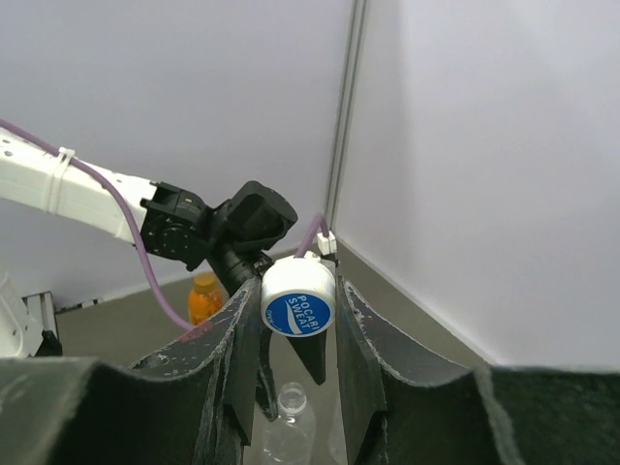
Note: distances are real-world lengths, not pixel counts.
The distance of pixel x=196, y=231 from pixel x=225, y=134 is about 19.9 inches.
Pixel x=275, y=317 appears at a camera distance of 5.5 inches.
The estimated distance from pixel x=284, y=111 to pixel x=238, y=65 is 6.2 inches.
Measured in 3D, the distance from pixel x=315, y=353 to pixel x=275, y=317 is 13.2 inches.
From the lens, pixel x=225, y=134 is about 33.6 inches away.
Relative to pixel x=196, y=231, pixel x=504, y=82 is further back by 10.1 inches.
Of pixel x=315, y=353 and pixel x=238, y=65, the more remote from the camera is pixel x=238, y=65.
